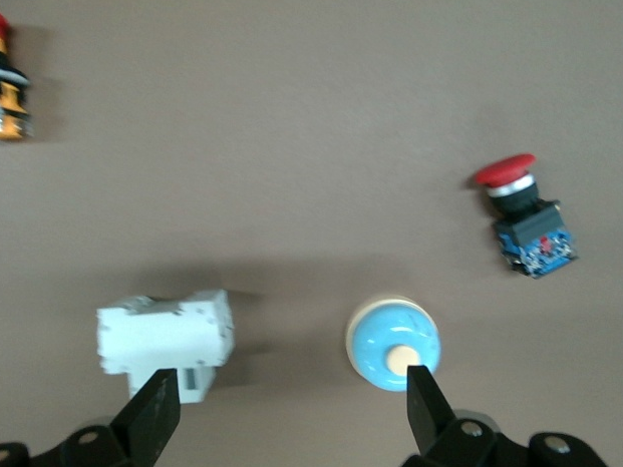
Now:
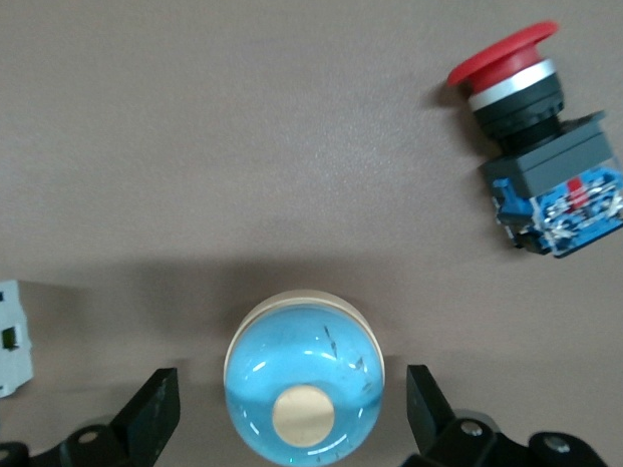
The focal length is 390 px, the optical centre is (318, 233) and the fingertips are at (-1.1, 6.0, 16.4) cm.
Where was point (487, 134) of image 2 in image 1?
[496, 209]
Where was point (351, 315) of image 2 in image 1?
[419, 309]
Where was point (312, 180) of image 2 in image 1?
[396, 231]
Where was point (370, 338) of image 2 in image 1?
[432, 322]
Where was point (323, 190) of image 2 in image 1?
[402, 237]
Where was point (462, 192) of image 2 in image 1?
[482, 238]
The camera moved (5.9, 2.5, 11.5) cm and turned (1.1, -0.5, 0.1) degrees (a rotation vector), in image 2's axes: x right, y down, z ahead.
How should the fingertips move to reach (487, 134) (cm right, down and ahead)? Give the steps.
Match in image 1: (496, 209)
Lens distortion: small
Corrected for the turn = (496, 209) rotated by (-1.1, 0.5, -0.1) degrees = (500, 216)
Parallax in y = 216 − 134 = 82 px
Pixels from centre = 216 − 233 = -17 px
Depth = (focal length × move down − pixels from centre × move ahead) ÷ parallax = (390 × 2.5 − (-17) × 11.5) ÷ 82 = (975 − (-195.5)) ÷ 82 = 1170.5 ÷ 82 = 14.3 cm
Right of the camera = (x − centre x) × depth ÷ focal length = (487 − 318) × 14.3 ÷ 390 = 6.2 cm
Down from the camera = (y − centre y) × depth ÷ focal length = (134 − 233) × 14.3 ÷ 390 = -3.6 cm
Offset = (right, down, depth) − fingertips = (6.2, -3.6, 14.3) − (-1.1, 6.0, 16.4) = (7.3, -9.6, -2.1) cm
Between the fingers? no
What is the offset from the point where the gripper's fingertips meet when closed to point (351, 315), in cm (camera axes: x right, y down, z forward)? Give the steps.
Match in image 1: (419, 309)
Lens distortion: small
Corrected for the turn = (419, 309) rotated by (-1.1, 0.5, -0.1) degrees = (423, 317)
Parallax in x = 423 − 351 = 72 px
Pixels from centre = 423 − 318 = 105 px
Depth = (focal length × move right − pixels from centre × move ahead) ÷ parallax = (390 × 5.9 − 105 × 11.5) ÷ 72 = (2301 − 1207.5) ÷ 72 = 1093.5 ÷ 72 = 15.2 cm
Right of the camera = (x − centre x) × depth ÷ focal length = (351 − 318) × 15.2 ÷ 390 = 1.3 cm
Down from the camera = (y − centre y) × depth ÷ focal length = (315 − 233) × 15.2 ÷ 390 = 3.2 cm
Offset = (right, down, depth) − fingertips = (1.3, 3.2, 15.2) − (-1.1, 6.0, 16.4) = (2.4, -2.8, -1.2) cm
Between the fingers? no
